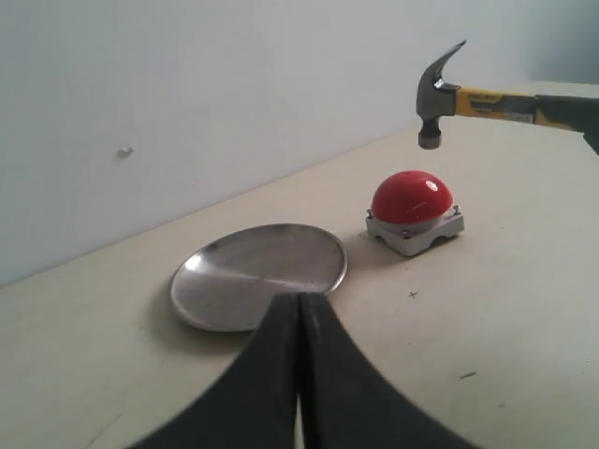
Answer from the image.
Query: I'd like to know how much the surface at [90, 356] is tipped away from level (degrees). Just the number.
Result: 0
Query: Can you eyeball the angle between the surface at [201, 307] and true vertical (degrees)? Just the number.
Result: 81
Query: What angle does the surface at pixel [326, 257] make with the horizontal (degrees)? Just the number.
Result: 12
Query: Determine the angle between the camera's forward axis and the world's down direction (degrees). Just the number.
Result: 63
